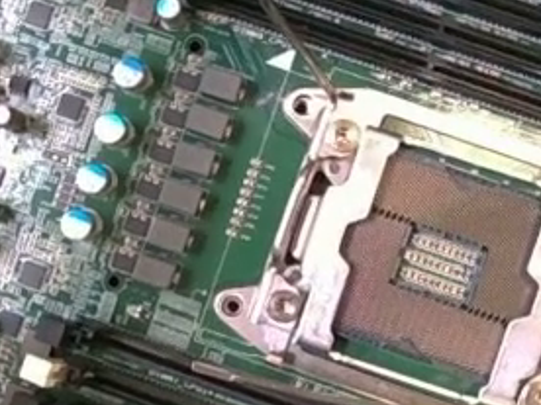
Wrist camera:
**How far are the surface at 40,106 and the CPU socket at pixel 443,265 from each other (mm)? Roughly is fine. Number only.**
116

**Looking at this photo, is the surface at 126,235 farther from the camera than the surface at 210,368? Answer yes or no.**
yes

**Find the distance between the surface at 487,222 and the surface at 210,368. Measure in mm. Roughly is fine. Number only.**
81

